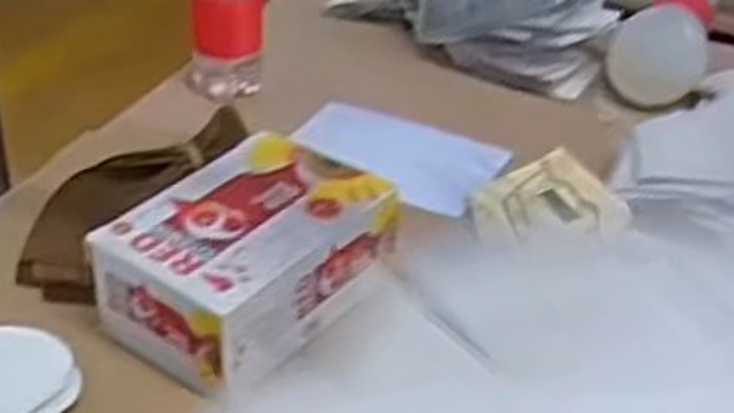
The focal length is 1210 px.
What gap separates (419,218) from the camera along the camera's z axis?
811mm

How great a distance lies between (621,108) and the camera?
0.950 meters

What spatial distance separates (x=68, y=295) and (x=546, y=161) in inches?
12.96

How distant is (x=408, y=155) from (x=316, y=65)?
0.500ft

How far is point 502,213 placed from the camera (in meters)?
0.799

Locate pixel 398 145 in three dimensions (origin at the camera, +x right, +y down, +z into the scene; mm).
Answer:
(22, -44, 896)

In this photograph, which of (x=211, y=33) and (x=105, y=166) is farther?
(x=211, y=33)

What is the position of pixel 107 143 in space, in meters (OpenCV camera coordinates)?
(-0.192, -0.046, 0.882)

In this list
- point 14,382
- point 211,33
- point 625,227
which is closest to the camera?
point 14,382

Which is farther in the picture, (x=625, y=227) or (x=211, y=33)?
(x=211, y=33)

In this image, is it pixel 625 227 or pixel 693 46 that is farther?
pixel 693 46

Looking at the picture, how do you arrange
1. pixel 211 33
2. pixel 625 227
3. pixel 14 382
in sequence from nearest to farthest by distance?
1. pixel 14 382
2. pixel 625 227
3. pixel 211 33

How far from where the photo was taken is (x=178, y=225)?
68.4cm

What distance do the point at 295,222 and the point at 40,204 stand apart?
20.4 centimetres

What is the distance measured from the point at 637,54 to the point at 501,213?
0.220m

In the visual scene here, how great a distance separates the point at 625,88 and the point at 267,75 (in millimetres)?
274

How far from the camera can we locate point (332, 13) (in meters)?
1.036

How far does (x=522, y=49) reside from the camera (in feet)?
3.084

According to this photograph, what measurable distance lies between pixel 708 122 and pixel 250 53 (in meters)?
0.334

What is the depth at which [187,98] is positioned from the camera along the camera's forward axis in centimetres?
93.6

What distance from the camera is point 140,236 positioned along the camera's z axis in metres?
0.674

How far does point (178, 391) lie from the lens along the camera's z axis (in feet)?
2.177

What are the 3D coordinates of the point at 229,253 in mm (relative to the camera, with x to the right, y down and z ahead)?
(-76, 26, 664)
